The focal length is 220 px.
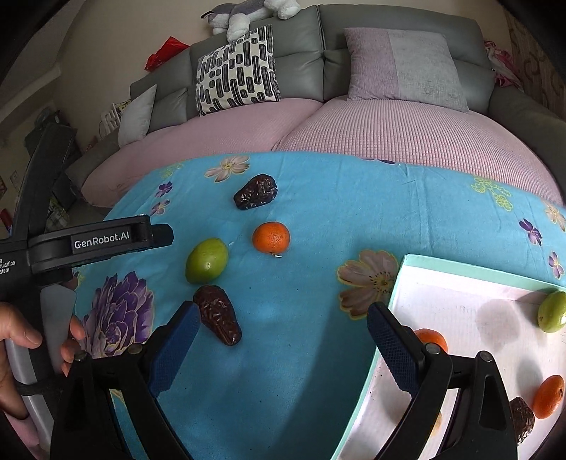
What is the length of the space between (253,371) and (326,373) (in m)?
0.054

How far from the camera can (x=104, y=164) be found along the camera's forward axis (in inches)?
38.90

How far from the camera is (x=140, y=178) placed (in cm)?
62.9

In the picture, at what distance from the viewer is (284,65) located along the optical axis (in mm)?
683

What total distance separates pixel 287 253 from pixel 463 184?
0.264 m

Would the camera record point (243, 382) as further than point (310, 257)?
No

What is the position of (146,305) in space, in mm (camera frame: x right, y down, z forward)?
(-151, 68, 200)

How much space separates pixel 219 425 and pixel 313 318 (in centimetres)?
11.5

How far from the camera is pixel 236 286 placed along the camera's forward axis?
19.9 cm

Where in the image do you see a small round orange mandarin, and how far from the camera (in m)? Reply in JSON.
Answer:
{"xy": [271, 237], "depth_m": 0.197}

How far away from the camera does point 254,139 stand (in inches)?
18.82

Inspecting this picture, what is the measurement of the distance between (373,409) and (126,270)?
0.319 m

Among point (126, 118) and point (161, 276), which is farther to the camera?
point (126, 118)

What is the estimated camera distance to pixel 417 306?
0.142 meters

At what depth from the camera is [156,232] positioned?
0.151m

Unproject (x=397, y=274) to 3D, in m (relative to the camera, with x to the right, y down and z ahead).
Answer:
(0.101, 0.027, 0.170)

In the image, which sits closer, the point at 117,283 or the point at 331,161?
the point at 117,283

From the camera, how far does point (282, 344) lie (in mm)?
153

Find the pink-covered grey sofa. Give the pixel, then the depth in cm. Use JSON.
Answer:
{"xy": [407, 134], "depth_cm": 32.5}
